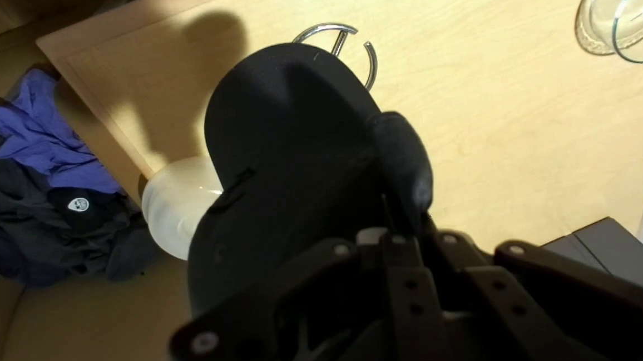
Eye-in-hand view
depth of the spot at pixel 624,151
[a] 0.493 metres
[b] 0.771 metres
b
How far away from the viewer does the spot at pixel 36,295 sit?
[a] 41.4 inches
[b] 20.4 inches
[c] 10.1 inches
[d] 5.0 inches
a
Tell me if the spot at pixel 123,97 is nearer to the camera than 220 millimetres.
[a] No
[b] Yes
a
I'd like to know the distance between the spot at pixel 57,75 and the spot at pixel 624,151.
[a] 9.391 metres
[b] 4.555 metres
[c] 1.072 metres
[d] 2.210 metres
c
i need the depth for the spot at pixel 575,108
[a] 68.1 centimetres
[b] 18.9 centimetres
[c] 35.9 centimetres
a
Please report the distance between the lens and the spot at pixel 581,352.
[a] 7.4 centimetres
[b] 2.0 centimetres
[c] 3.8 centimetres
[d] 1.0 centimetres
a
